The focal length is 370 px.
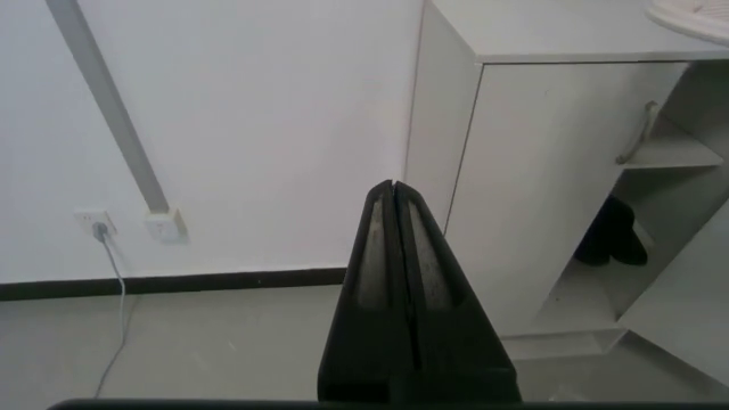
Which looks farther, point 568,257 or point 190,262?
point 190,262

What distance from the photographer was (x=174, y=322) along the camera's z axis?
101.3 centimetres

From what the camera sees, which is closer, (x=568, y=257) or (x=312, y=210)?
(x=568, y=257)

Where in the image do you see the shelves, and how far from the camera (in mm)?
(672, 148), 660 mm

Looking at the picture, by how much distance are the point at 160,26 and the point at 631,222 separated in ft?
3.222

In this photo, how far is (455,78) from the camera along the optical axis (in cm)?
47.2

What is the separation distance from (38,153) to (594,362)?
54.27 inches

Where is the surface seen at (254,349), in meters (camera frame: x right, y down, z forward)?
(-0.284, 0.358, 0.968)

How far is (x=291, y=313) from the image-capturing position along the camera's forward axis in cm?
103.6

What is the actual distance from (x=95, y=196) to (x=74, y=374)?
0.455m

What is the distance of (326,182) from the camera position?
33.99 inches

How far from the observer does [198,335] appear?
0.991 m

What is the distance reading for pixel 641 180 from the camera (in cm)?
81.0

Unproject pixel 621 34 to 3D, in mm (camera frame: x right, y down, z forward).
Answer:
(310, -213, 447)

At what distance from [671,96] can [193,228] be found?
3.566 ft

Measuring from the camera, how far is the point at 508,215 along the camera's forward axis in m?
0.571

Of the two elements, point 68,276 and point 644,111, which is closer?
point 644,111

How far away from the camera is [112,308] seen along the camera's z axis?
3.422 ft
